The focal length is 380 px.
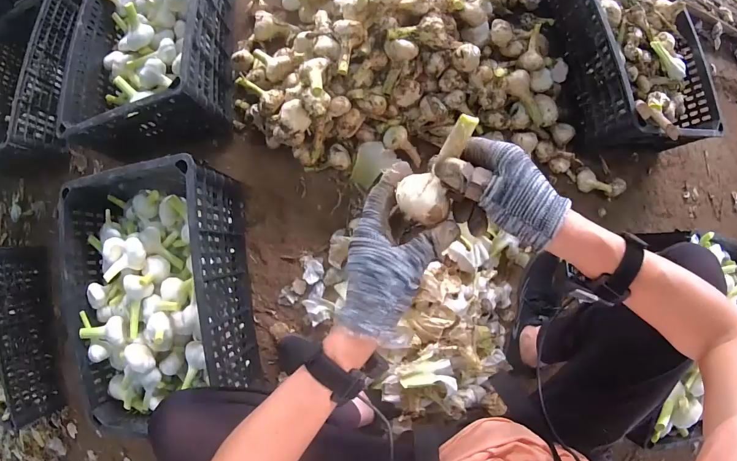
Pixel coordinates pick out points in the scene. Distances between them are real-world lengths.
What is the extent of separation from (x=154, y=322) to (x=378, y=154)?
1.569 ft

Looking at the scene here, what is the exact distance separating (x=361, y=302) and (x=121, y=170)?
0.487 metres

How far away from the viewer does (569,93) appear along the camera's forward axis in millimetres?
732

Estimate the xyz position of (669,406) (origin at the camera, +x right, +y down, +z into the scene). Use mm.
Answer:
(556, 330, 477)

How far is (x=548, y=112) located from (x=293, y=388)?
67.7cm

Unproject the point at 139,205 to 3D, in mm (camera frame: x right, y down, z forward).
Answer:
(-425, -48, 605)

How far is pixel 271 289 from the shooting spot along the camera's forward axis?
0.735m

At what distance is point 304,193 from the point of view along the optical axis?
0.737 m

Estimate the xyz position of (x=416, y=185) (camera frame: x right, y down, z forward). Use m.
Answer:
(0.040, -0.038, 0.317)

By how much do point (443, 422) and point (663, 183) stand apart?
81.1 cm

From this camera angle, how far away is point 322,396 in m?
0.296

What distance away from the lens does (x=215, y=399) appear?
32.6cm

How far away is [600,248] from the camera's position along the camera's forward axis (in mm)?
266

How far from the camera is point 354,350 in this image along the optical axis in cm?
30.8

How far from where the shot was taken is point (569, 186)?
74.0 cm

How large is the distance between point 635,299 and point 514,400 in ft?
0.993

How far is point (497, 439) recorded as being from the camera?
0.392 metres
